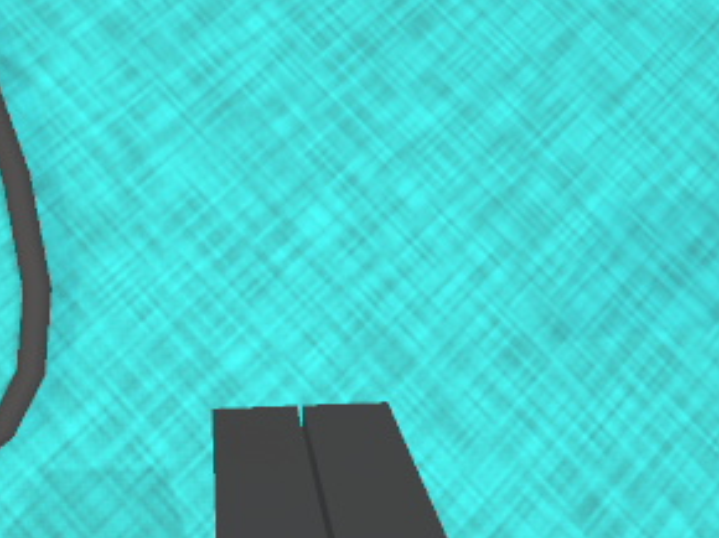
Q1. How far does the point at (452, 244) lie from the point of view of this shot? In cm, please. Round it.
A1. 19 cm

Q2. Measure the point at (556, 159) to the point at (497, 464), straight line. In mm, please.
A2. 61 mm

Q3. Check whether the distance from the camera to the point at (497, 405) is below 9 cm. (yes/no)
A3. No

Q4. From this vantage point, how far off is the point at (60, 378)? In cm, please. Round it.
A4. 16 cm

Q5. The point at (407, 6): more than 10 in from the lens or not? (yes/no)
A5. No

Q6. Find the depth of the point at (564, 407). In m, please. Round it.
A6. 0.19 m

